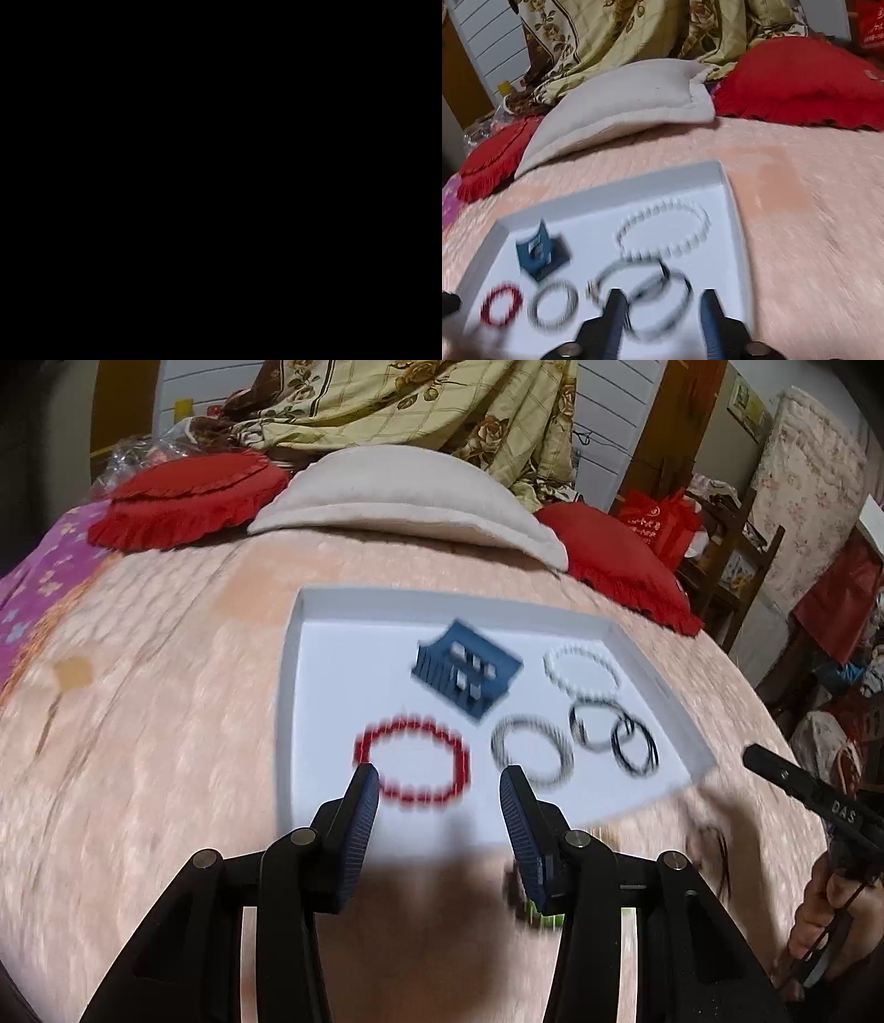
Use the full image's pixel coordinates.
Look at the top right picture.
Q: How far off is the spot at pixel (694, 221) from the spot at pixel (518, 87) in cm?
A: 131.6cm
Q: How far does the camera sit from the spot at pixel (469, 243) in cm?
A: 41.3cm
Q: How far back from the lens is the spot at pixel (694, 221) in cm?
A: 27.2cm
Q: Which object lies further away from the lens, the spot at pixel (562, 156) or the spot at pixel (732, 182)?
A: the spot at pixel (562, 156)
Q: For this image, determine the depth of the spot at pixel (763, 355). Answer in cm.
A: 6.5cm
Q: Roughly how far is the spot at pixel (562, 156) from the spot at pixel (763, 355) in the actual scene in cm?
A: 54.6cm
